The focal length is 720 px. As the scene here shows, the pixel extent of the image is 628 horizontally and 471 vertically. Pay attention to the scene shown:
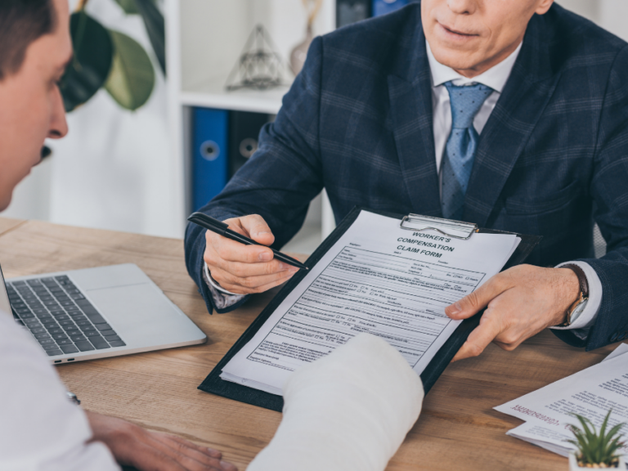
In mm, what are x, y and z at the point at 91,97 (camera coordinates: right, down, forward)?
(-801, -495, 2552)

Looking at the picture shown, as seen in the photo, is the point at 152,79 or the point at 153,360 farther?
the point at 152,79

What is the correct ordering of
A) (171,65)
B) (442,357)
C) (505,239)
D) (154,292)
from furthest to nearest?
(171,65) → (154,292) → (505,239) → (442,357)

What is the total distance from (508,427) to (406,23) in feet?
3.09

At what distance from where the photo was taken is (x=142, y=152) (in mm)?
2945

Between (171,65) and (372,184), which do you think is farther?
(171,65)

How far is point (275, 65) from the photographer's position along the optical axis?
2559mm

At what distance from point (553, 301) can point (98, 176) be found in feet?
7.97

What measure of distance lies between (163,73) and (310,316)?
6.76ft

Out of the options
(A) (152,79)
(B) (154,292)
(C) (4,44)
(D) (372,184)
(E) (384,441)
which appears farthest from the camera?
(A) (152,79)

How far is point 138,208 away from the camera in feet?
10.00

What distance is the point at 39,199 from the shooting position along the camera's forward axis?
309cm

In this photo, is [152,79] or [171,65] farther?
[152,79]

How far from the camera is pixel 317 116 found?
1.43 m

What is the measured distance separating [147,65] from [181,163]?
0.57 m

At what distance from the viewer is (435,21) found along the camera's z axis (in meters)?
1.27

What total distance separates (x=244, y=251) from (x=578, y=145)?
66 cm

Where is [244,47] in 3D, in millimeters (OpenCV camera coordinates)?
(-246, -667, 2542)

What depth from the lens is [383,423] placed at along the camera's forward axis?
0.66 m

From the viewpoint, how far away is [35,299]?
1098 mm

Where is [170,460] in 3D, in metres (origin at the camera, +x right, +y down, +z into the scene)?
(-0.14, 0.22, 0.71)

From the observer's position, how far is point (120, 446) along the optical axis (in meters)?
0.71

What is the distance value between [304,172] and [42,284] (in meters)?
0.54
